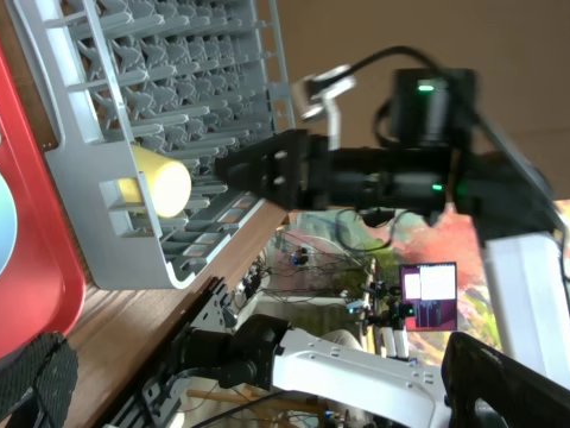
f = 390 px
Let me know the depth of pixel (229, 134).
a: 62.1 cm
b: 97.3 cm
Answer:
a
Is it pixel (196, 171) or pixel (39, 120) that's farther from the camera?
a: pixel (39, 120)
b: pixel (196, 171)
Answer:
b
depth from camera for pixel (330, 150)
a: 34.6 cm
b: 16.9 cm
c: 11.8 cm
d: 24.2 cm
Answer:
a
